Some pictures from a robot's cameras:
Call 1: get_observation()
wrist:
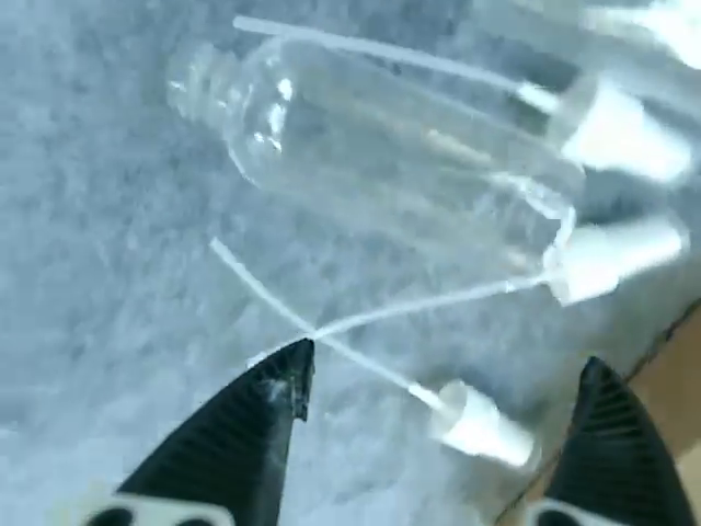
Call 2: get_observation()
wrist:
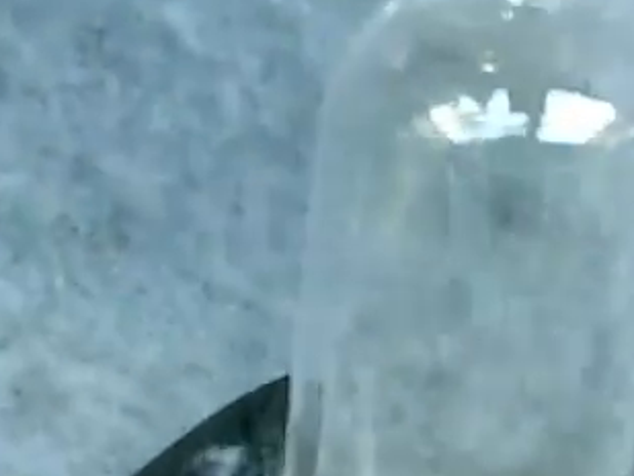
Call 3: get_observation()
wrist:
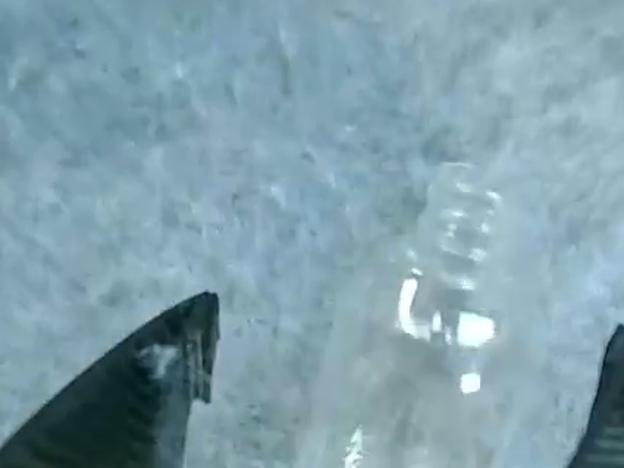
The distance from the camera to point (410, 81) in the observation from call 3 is 13.7 cm.
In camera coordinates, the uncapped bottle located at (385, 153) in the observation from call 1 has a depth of 16.0 cm.
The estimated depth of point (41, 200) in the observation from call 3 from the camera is 14.6 cm.
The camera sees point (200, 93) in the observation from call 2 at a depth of 11.7 cm.
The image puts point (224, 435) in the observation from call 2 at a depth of 11.1 cm.
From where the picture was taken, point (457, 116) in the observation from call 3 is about 14.0 cm away.
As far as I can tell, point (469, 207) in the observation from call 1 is 16.8 cm from the camera.
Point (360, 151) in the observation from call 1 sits 16.0 cm from the camera.
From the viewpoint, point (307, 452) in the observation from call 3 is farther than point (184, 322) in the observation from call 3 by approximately 6.5 cm.
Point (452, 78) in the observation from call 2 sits 10.7 cm from the camera.
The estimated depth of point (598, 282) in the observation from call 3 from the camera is 15.7 cm.
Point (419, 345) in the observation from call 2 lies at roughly 11.9 cm from the camera.
